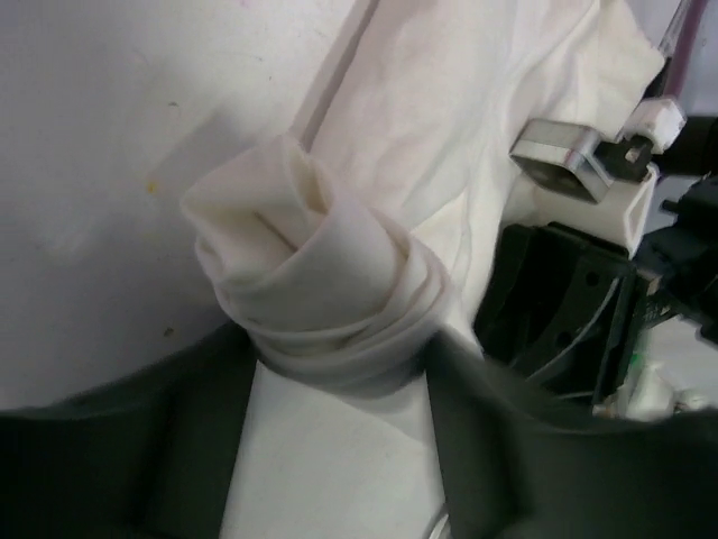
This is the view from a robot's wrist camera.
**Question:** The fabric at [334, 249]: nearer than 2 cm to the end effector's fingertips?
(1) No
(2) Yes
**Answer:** (1)

